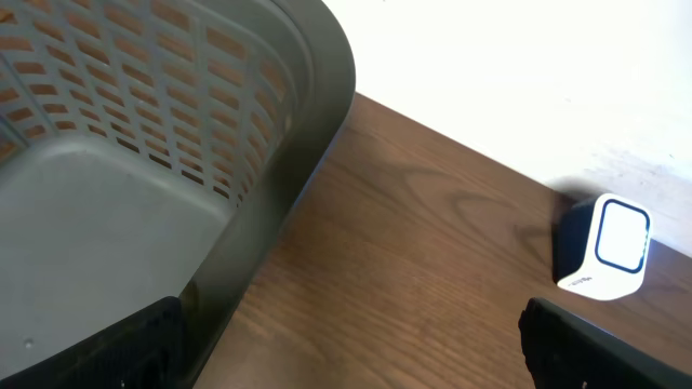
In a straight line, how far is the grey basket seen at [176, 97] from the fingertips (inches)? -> approximately 9.1 in
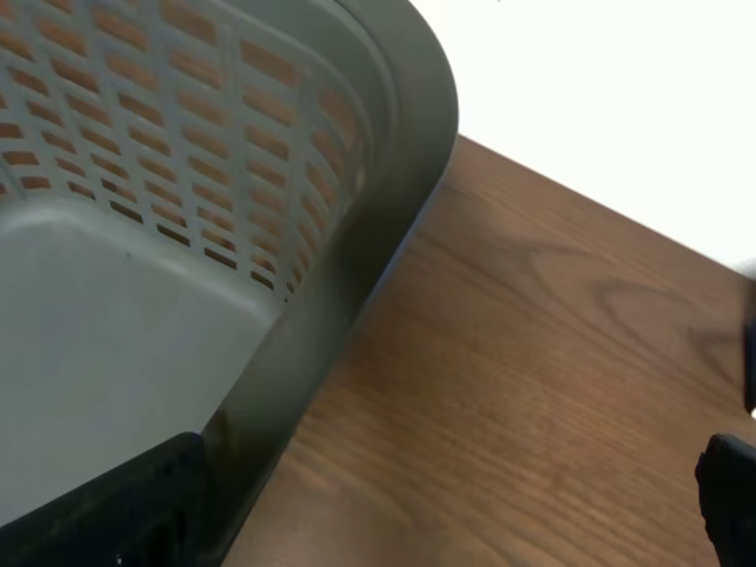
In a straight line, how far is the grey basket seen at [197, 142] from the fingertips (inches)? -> approximately 9.0 in
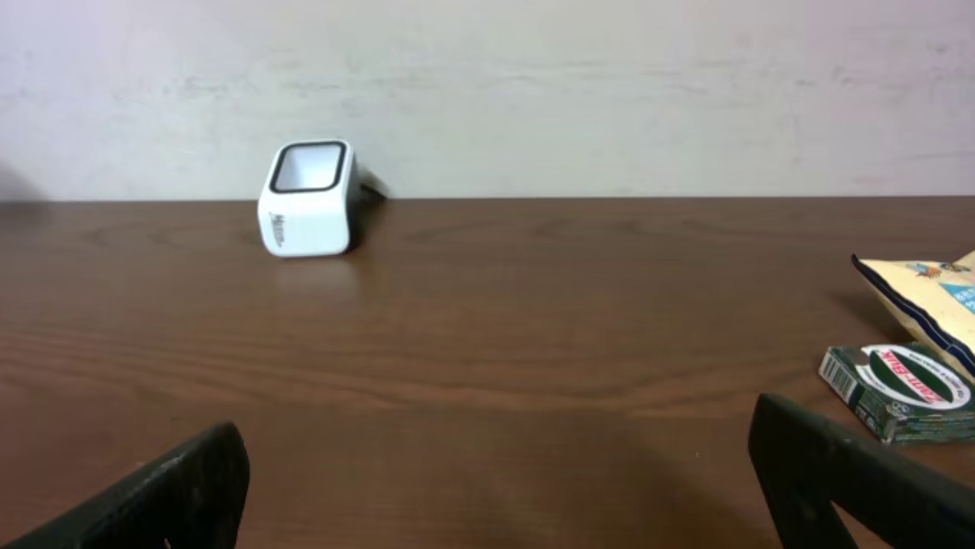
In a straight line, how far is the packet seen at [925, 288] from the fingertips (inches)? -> approximately 15.2 in
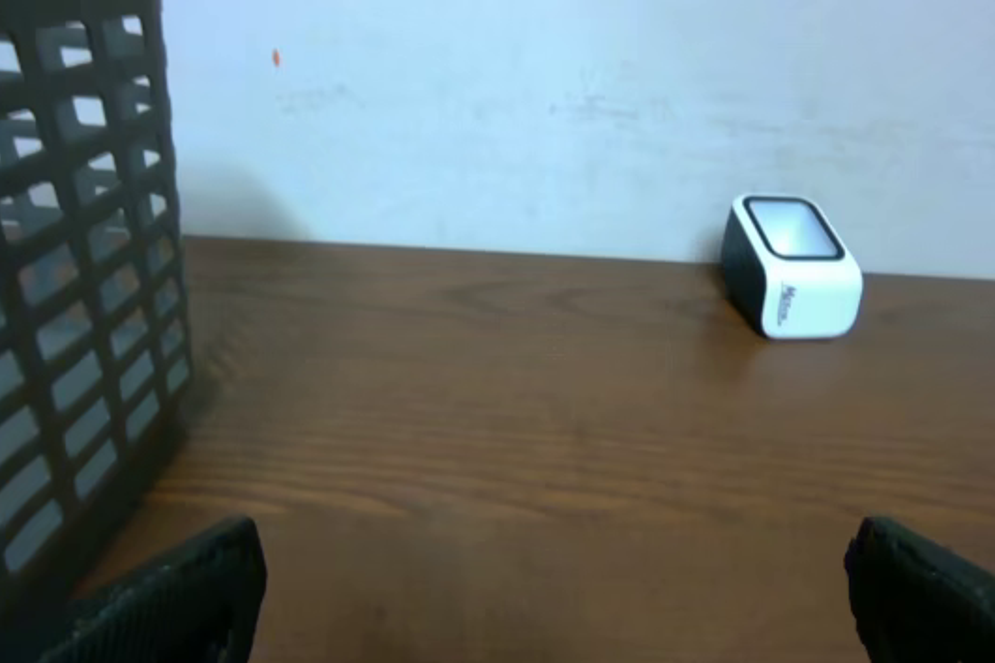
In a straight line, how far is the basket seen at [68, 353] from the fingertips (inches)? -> approximately 8.7 in
